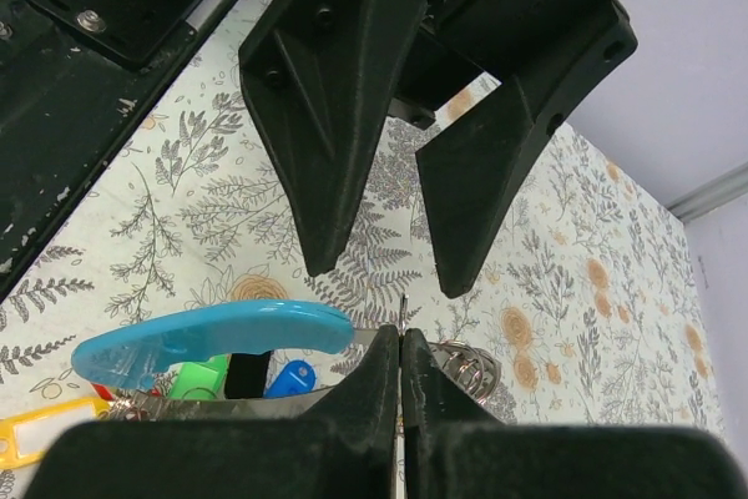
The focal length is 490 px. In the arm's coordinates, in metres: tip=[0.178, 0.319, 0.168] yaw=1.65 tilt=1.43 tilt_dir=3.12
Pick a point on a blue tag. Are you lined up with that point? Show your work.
Blue tag: at (297, 377)
Spot straight below the gripper: (233, 435)
Gap right in the image ≈ 0.030 m
Gap up in the image ≈ 0.037 m
Image right, in the arm's axes = (cos(yaw), sin(yaw)) = (cos(1.65), sin(1.65)) = (-0.079, 0.997)
Image up, in the arm's axes = (-sin(yaw), cos(yaw)) = (-0.997, -0.079)
Move = gap right × image right + gap up × image up = 0.030 × (-0.079, 0.997) + 0.037 × (-0.997, -0.079) = (-0.039, 0.027) m
Goal = tip + move = (0.178, 0.319) + (-0.039, 0.027) = (0.139, 0.346) m
Length of the move = √((-0.039)² + 0.027²) = 0.047 m
Lined up (within 0.02 m)? 0.047 ≥ 0.02, so no
